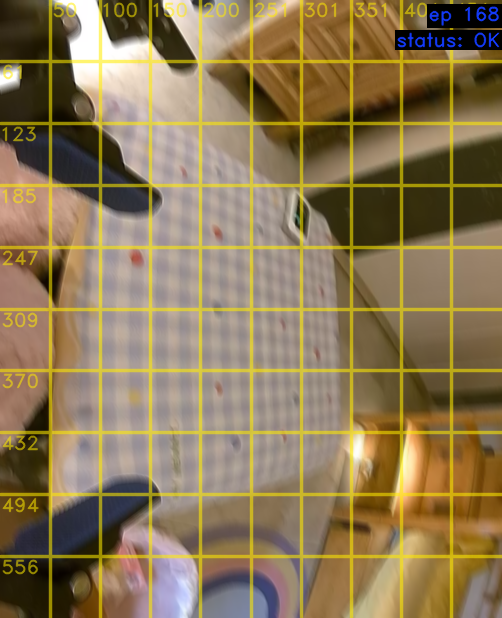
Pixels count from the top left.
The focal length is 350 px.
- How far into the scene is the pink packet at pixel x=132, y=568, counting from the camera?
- 18.3 inches.
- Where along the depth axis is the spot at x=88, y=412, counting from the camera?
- 10.5 inches.
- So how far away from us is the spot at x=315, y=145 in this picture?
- 59.2 inches.
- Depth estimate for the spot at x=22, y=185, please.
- 8.9 inches.
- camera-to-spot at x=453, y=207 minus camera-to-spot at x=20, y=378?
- 36.2 inches.
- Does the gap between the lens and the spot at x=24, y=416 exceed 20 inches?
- No.
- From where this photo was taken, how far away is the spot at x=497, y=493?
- 52.6 inches.
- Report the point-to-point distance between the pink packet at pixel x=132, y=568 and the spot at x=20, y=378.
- 19.0 inches.
